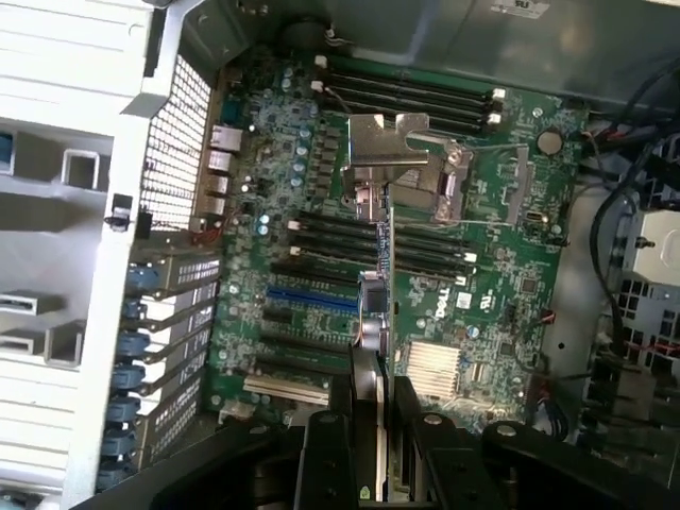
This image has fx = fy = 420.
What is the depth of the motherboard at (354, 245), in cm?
35.9
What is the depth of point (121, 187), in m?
0.209
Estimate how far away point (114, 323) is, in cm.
21.2
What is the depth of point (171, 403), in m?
0.296
